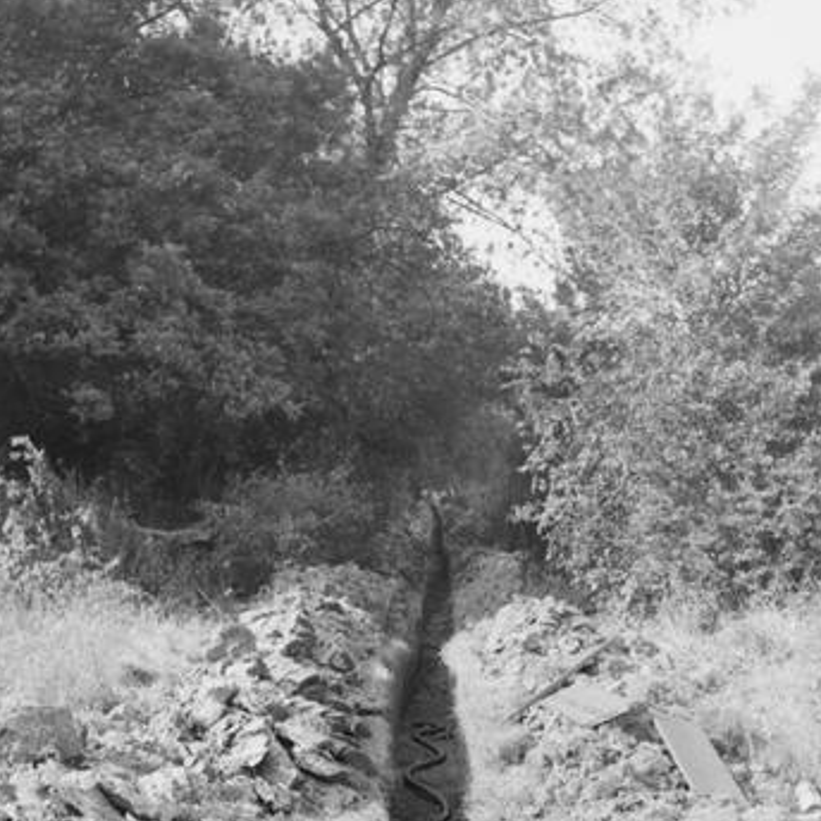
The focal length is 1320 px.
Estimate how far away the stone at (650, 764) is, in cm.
872.7
